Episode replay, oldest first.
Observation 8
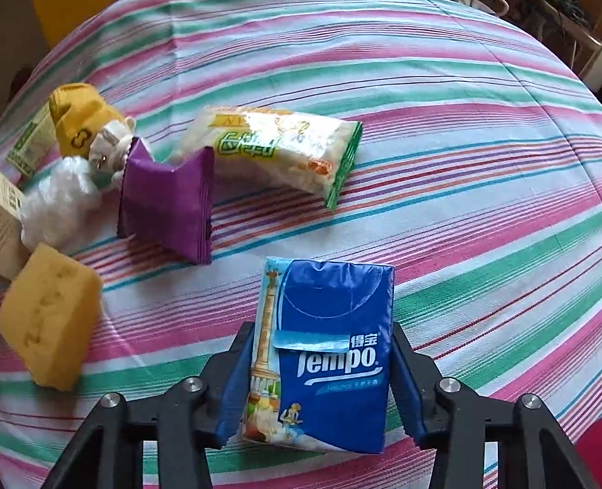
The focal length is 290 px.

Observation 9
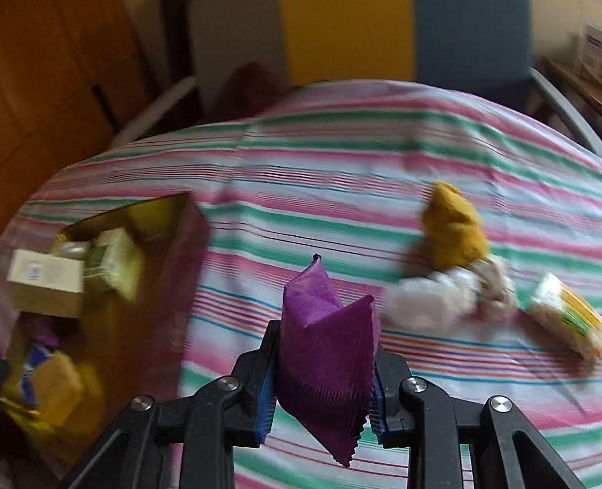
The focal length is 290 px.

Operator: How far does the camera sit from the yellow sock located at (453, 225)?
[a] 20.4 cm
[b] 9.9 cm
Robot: [a] 20.4 cm
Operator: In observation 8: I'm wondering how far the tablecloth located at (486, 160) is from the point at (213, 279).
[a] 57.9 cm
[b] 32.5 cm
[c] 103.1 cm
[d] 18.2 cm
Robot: [d] 18.2 cm
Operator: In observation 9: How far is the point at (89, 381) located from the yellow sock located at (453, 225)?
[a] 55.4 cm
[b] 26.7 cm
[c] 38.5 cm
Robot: [c] 38.5 cm
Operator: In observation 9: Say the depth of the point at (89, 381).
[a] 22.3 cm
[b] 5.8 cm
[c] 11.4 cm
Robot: [a] 22.3 cm
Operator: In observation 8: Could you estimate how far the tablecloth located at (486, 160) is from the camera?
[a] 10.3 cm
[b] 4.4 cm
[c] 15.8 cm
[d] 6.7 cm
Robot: [c] 15.8 cm
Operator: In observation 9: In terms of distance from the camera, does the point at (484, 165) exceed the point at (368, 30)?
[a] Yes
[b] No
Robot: [b] No
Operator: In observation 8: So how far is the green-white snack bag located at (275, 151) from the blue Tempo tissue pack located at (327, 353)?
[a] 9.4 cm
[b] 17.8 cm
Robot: [a] 9.4 cm
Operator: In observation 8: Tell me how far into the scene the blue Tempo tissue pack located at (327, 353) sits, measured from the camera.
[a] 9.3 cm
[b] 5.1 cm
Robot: [a] 9.3 cm
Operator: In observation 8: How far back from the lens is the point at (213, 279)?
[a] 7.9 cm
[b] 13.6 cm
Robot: [b] 13.6 cm
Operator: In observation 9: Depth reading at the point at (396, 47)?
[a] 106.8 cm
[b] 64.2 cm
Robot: [b] 64.2 cm
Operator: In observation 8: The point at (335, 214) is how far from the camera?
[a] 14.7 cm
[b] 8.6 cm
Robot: [a] 14.7 cm
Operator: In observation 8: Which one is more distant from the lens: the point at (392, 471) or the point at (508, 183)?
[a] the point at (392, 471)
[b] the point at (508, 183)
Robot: [b] the point at (508, 183)
